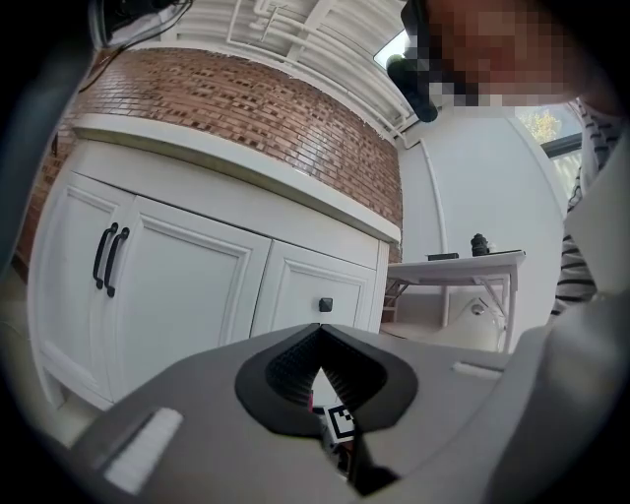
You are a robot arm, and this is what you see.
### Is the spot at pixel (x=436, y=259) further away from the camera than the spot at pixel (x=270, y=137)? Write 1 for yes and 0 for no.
0

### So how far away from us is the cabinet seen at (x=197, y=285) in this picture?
It's about 0.216 m away.

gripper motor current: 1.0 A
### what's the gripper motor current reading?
1.0 A

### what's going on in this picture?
a gripper is held in front of a cabinet with a brick wall behind it, while a person in striped clothing is partly visible at the right.

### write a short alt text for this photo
a fisheye view from a gripper in a room with a cabinet, a brick wall and a table.

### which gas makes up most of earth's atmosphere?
nitrogen

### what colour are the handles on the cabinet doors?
black

